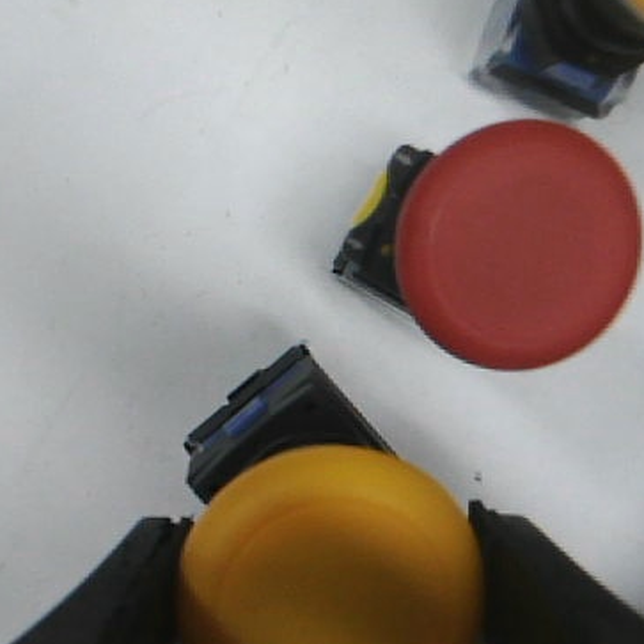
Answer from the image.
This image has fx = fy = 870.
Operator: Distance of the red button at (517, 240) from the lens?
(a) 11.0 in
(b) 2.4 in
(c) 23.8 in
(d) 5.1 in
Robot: (d) 5.1 in
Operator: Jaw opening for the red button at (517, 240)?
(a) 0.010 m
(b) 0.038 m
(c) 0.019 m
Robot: (b) 0.038 m
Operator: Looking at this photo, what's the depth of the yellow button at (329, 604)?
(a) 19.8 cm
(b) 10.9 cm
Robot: (b) 10.9 cm
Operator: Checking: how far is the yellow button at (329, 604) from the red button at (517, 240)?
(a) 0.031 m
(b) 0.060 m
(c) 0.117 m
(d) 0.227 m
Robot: (b) 0.060 m
